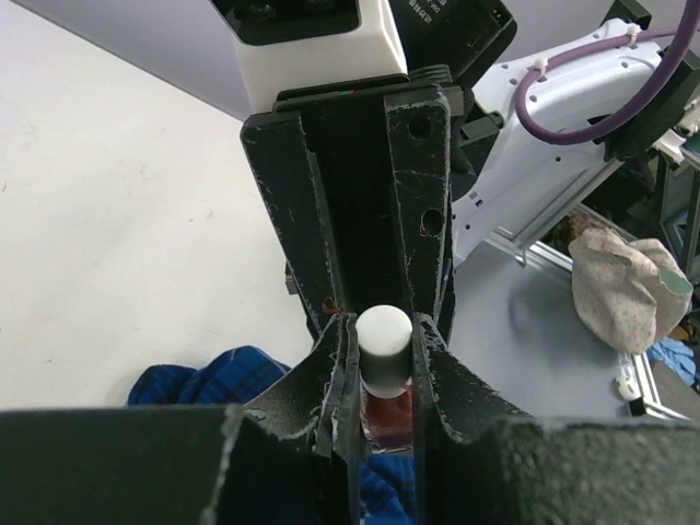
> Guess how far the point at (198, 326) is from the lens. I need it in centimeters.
The camera is 49.6 centimeters from the point at (198, 326).
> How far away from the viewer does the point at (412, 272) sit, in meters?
I'd estimate 0.169 meters.
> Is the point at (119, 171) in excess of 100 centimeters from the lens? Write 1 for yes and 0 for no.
0
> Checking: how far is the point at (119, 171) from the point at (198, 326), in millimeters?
Looks like 217 millimeters.
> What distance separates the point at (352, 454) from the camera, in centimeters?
Maybe 8.8 centimeters.
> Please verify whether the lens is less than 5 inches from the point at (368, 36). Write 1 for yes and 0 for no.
0
